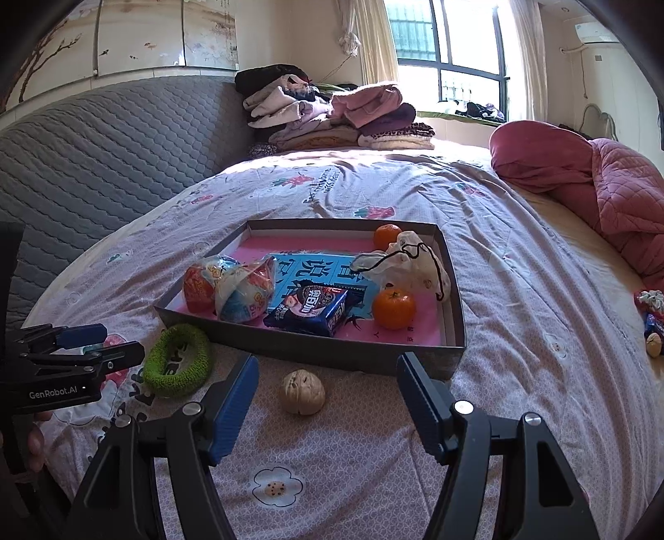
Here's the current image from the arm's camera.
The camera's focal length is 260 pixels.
Operator: depth from camera for the spot at [378, 445]
Answer in cm.
Robot: 14.3
Operator: depth from camera for the spot at [528, 310]
Answer in cm.
Robot: 20.4
Operator: depth from camera for the spot at [142, 343]
Answer in cm.
Robot: 23.2
